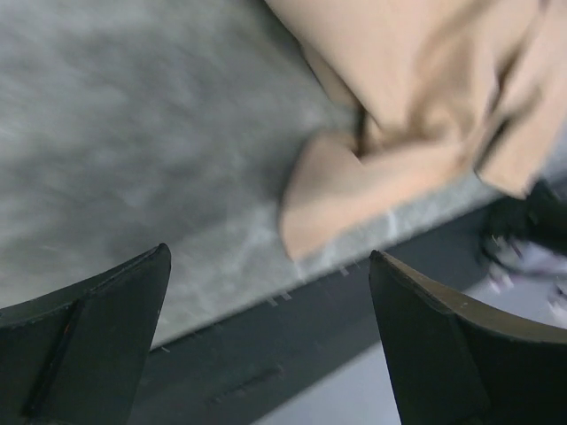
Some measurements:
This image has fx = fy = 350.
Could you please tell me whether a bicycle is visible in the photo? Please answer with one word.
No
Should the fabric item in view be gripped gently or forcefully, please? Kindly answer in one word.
Gently
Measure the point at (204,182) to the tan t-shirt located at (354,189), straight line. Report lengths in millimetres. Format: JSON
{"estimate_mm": 97}
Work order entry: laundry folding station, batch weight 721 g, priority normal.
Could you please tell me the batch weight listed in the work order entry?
The listed batch weight is 721 g.
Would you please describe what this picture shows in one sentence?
A crumpled piece of tan fabric lies on a grey surface, with two dark gripper fingers visible at the bottom of the view.
